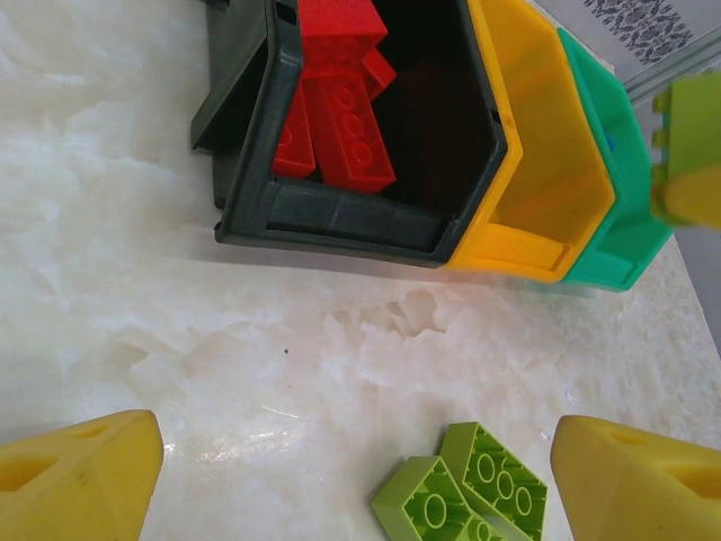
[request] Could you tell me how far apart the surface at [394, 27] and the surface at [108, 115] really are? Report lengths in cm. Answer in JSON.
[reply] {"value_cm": 16.5}
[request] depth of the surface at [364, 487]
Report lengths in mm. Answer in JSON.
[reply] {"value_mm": 193}
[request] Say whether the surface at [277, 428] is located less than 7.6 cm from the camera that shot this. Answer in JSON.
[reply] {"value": false}
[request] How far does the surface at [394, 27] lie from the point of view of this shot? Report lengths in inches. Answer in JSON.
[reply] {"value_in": 10.0}
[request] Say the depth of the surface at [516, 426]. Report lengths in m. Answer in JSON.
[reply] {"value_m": 0.273}
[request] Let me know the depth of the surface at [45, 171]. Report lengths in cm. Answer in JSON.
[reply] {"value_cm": 15.3}
